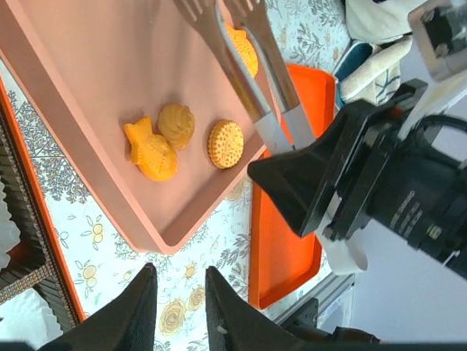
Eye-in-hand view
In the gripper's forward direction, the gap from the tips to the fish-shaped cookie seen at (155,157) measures 158 millimeters.
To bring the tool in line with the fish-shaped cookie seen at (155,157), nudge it left.
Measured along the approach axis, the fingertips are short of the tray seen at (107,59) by 192 millimeters.
